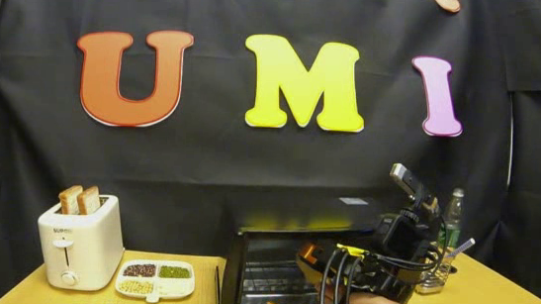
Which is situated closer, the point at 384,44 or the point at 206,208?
the point at 206,208

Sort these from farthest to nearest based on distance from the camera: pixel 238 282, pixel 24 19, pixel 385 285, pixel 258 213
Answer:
pixel 24 19 > pixel 258 213 > pixel 238 282 > pixel 385 285

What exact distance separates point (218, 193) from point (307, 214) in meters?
0.34

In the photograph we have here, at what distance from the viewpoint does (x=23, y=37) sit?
23.23 inches

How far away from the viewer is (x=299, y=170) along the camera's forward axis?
0.85m

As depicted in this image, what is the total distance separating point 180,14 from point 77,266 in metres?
0.74

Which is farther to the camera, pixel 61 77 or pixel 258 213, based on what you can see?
pixel 61 77

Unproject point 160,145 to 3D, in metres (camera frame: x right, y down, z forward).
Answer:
(-0.273, -0.022, 0.756)

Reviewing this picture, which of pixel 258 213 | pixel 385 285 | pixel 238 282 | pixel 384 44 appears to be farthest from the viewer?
pixel 384 44

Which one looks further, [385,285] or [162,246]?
[162,246]

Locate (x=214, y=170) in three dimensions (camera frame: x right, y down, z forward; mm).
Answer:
(-142, 54, 791)

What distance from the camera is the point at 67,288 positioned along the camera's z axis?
417 millimetres

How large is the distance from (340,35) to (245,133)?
45.6 cm

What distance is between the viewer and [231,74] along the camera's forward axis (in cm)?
80.7

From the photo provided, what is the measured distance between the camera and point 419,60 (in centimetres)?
91.4

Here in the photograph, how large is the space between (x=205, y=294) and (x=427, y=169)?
2.556 ft

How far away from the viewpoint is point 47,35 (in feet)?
2.09

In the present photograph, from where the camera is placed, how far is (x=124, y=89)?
2.402ft

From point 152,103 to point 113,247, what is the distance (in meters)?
0.42

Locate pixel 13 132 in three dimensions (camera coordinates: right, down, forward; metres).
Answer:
(-0.658, -0.075, 0.622)

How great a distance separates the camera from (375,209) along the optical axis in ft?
1.87

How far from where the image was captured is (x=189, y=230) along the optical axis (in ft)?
2.53

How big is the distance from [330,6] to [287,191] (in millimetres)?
649
